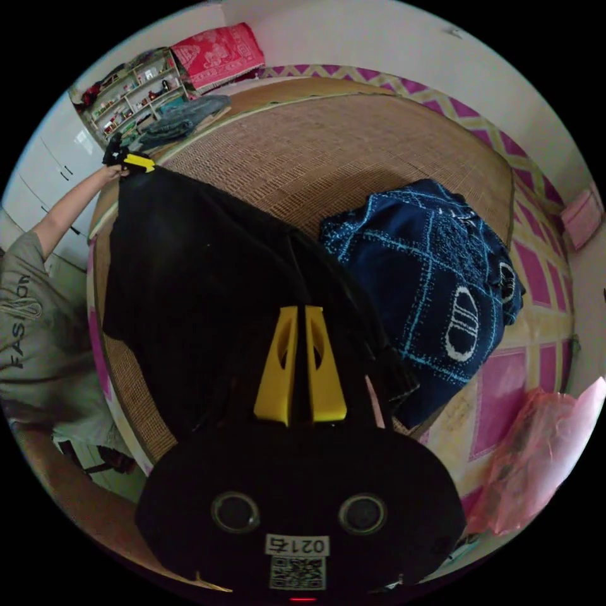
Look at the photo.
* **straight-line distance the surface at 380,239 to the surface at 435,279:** 0.102 meters
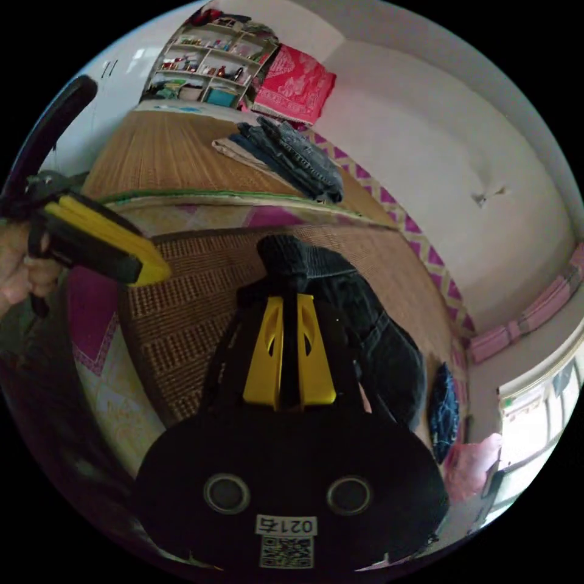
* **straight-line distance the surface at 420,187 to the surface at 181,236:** 2.398 meters
